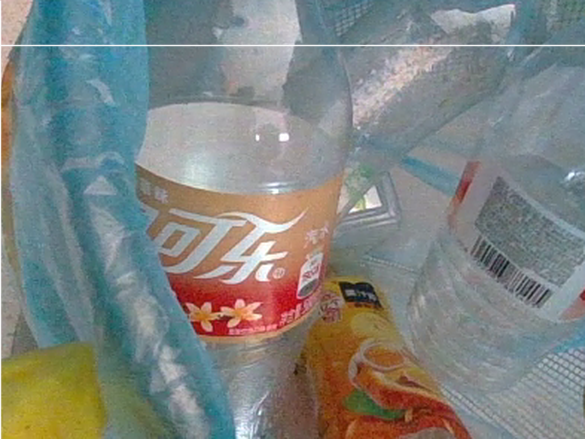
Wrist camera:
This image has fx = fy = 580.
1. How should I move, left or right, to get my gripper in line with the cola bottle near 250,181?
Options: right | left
left
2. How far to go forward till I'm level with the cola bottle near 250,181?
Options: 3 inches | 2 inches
2 inches
